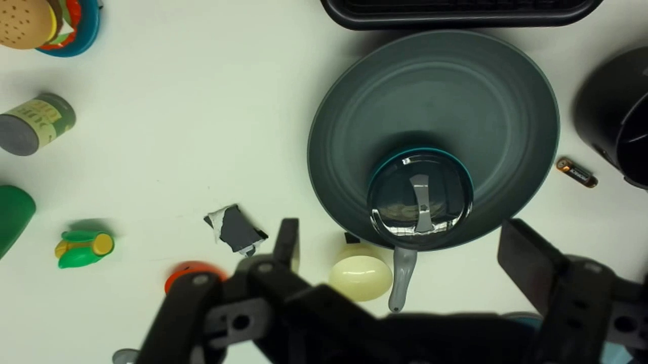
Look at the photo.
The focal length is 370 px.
What distance is the battery @ (577, 173) from the camera at in mm? A rough figure will do.
about 418 mm
Looking at this photo, what's the depth of the surface at (65, 72) in mm? A rough figure will do.
about 383 mm
The surface at (327, 83) nearer to the lens than the surface at (188, 342)? (Y/N)
N
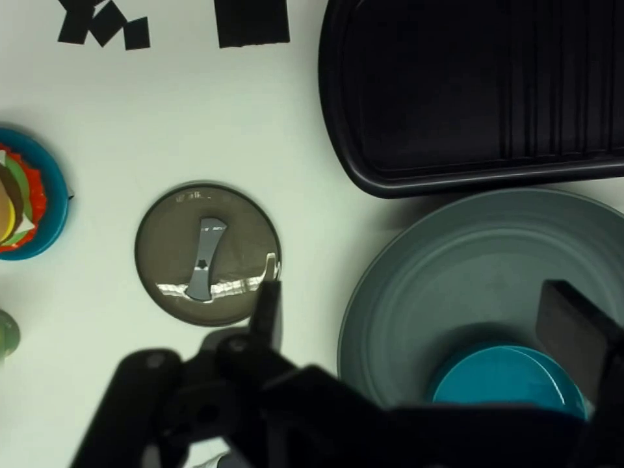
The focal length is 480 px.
What distance is the surface at (522, 122) from the camera at in mm? A rough figure will do.
about 335 mm
Looking at this photo, what's the depth of the lid @ (208, 253) in mm? A rough figure will do.
about 362 mm
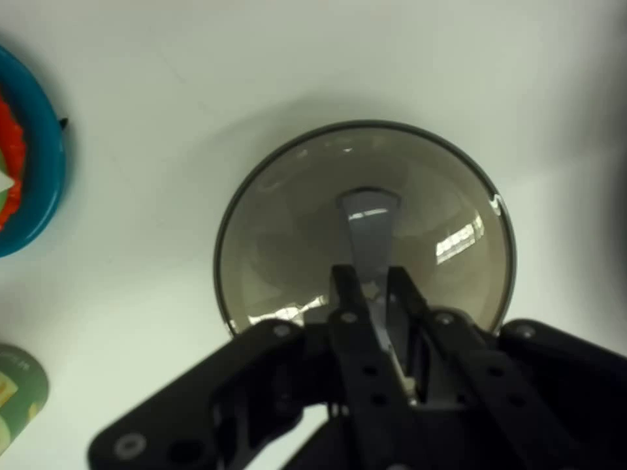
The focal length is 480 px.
What distance is the surface at (45, 258) from the camera at in mm? A rough figure will do.
about 215 mm
Looking at this photo, what's the depth of the blue plate @ (44, 196) in mm? A rough figure will do.
about 194 mm
